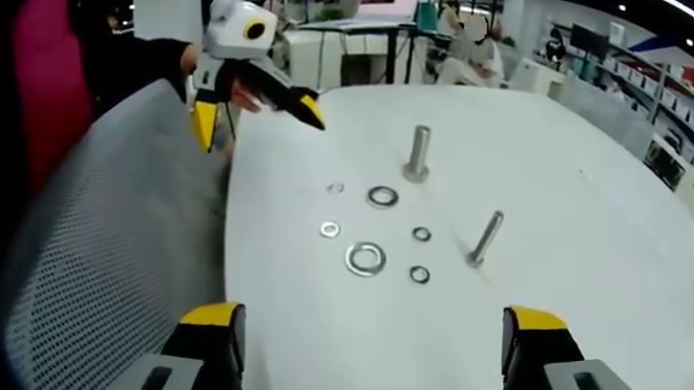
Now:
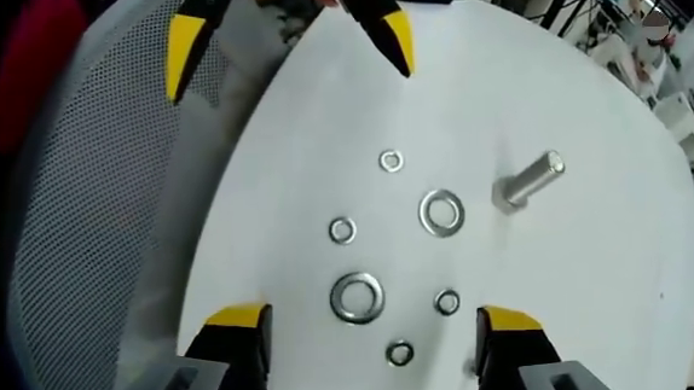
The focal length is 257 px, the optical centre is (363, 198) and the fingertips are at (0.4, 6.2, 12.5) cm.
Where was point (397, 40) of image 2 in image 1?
[311, 111]
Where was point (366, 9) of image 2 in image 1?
[288, 100]
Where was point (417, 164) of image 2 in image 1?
[352, 182]
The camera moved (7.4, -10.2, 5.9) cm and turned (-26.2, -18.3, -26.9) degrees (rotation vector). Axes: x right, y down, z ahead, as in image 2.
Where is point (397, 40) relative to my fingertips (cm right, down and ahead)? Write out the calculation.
In image 1: (311, 111)
Lens distortion: too large to triangulate
Depth by eye: about 13.5 cm
Right of the camera: about 2.1 cm
Down from the camera: about -9.7 cm
From the fingertips = (right, down, depth) - fingertips = (2.1, -9.7, 13.5) - (0.4, 6.2, 12.5) = (1.7, -15.9, 1.0) cm
Between the fingers? no
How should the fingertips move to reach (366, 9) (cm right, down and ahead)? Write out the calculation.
In image 1: (288, 100)
Lens distortion: noticeable, but triangulation still works here
Without the rotation = (288, 100) rotated by (26.2, 18.3, 26.9) degrees = (465, -86)
Disparity in x = 465 - 366 = 99 px
Pixels from centre = 465 - 363 = 102 px
Depth = (focal length * move right - pixels from centre * move ahead) / disparity = (257 * 7.4 - 102 * 5.9) / 99 = (1901.8 - 601.8) / 99 = 1300 / 99 = 13.1 cm
Right of the camera: about 0.2 cm
Down from the camera: about -12.0 cm
From the fingertips = (right, down, depth) - fingertips = (0.2, -12.0, 13.1) - (0.4, 6.2, 12.5) = (-0.2, -18.2, 0.6) cm
Between the fingers? no
